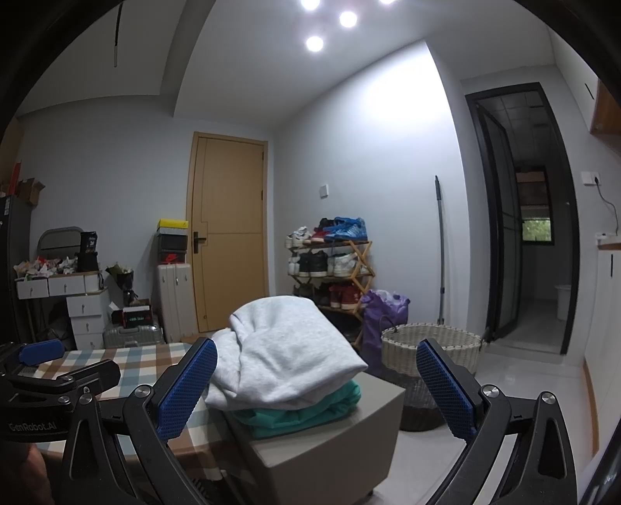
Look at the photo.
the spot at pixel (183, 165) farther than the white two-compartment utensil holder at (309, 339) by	Not found
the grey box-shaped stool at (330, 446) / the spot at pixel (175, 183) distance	242.7 centimetres
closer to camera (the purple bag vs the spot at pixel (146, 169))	The purple bag
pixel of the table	(128, 361)
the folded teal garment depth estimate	35.2 centimetres
